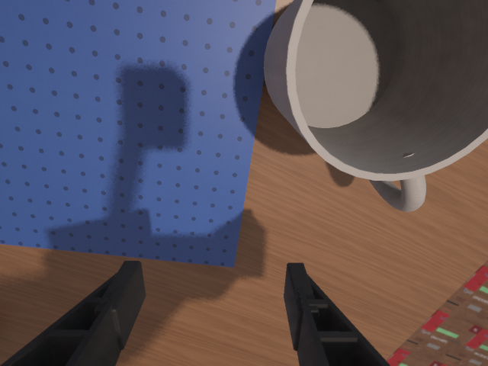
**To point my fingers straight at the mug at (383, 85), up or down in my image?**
up

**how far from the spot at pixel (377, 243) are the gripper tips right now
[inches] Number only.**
6.4

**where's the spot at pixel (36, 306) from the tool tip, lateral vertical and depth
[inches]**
left 6.9, down 4.4, forward 3.6

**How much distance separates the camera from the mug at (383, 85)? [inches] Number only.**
7.0

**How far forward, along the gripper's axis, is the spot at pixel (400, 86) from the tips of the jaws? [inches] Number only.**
2.8

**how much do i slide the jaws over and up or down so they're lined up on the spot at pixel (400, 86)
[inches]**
right 4.2, up 3.1

